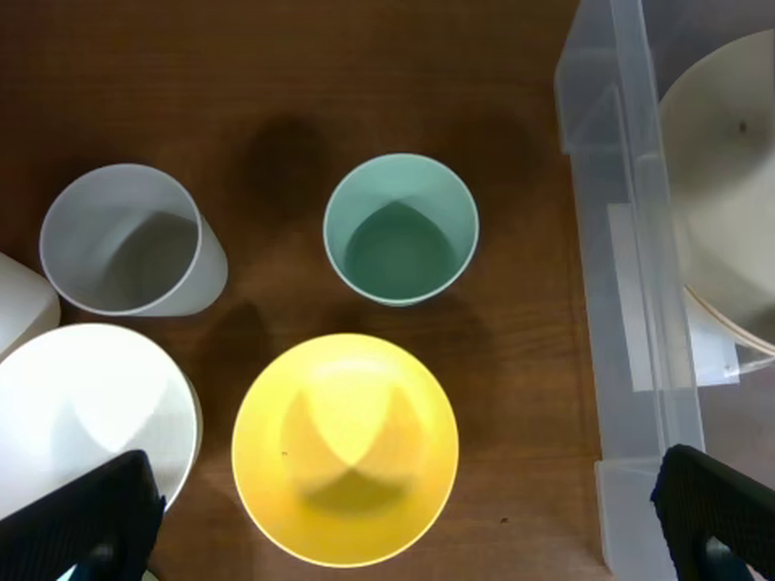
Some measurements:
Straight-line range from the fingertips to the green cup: 10.0 inches.
